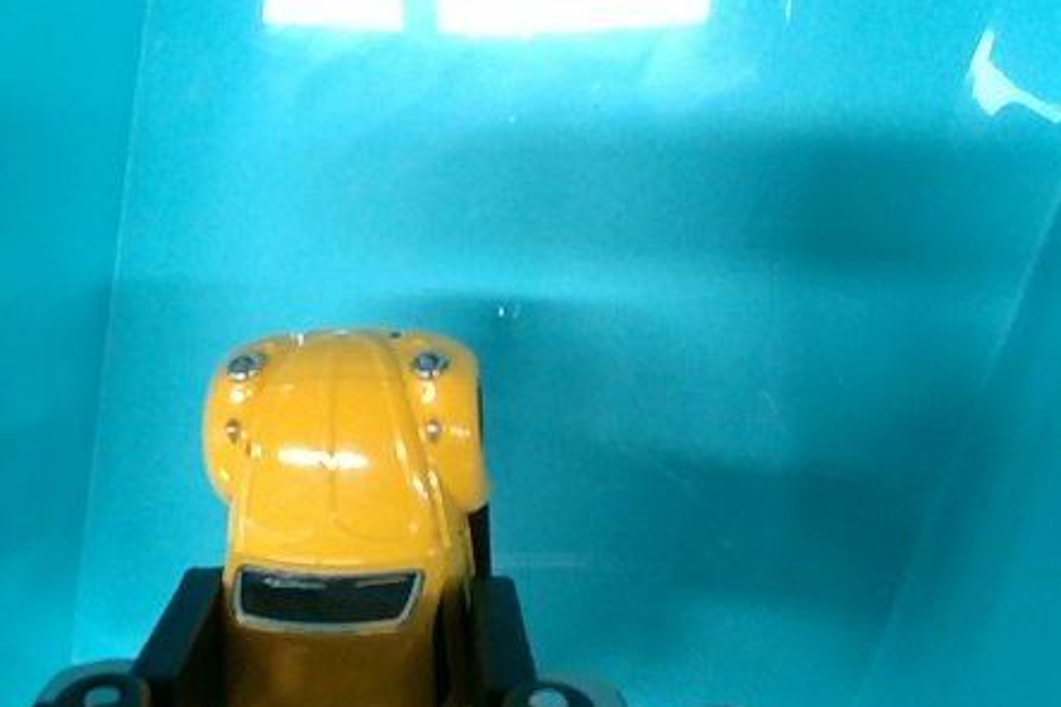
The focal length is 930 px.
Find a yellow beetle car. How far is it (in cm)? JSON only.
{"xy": [345, 598], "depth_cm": 14.8}
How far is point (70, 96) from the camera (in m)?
0.228
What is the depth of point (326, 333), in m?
0.172
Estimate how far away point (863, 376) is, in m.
0.224
